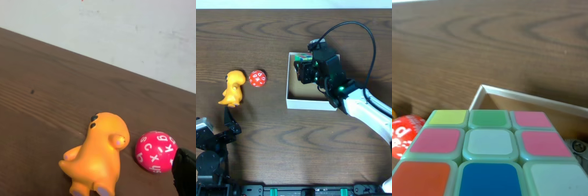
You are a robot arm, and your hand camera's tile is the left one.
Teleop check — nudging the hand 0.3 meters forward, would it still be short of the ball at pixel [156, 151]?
No
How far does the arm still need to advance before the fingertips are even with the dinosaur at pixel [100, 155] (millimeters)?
The approach-axis offset between the TCP and the dinosaur at pixel [100, 155] is 101 millimeters.
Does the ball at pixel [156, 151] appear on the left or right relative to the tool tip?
Horizontally, the ball at pixel [156, 151] is offset from the gripper to the right.
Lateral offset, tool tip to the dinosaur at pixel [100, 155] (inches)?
Measured sideways from the fingers, the position of the dinosaur at pixel [100, 155] is 1.0 inches to the right.
